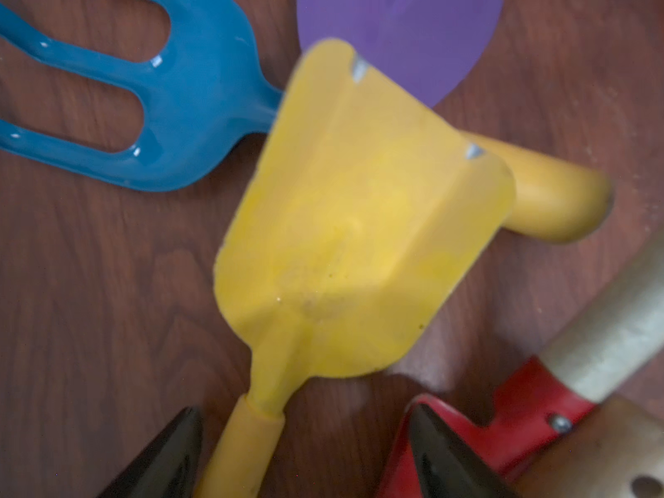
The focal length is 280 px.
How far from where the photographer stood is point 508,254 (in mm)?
113

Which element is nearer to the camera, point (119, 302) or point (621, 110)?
point (119, 302)

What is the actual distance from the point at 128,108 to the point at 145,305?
0.065 meters

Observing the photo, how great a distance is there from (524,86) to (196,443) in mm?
169

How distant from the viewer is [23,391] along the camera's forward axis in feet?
0.271

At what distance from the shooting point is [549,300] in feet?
0.375

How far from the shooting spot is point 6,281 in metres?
0.084

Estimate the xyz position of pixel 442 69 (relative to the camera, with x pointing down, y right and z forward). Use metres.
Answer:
(-0.055, 0.035, 0.096)

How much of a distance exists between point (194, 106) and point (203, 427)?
0.336 ft

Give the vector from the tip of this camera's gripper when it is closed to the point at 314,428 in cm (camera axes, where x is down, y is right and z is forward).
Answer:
(0.6, 0.2, 0.3)

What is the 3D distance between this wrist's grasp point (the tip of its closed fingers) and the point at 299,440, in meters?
0.010

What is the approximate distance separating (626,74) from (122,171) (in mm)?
195

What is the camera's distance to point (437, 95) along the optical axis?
94mm

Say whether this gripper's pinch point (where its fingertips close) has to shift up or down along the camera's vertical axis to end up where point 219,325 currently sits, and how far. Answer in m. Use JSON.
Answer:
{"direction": "up", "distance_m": 0.028}

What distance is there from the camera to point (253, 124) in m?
0.091

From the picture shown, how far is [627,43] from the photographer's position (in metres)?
0.127

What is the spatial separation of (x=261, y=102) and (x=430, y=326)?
0.310ft

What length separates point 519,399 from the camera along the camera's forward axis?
0.292 ft

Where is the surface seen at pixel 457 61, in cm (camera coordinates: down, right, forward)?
(-5.7, 4.0, 9.7)

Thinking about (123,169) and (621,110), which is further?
(621,110)

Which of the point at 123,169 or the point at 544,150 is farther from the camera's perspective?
the point at 544,150

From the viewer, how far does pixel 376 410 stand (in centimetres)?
10.0

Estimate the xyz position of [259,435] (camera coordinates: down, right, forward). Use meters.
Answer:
(0.052, -0.022, 0.079)

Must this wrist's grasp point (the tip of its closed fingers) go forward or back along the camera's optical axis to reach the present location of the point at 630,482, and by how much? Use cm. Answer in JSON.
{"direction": "back", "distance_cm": 1.7}

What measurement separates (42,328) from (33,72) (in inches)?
3.24
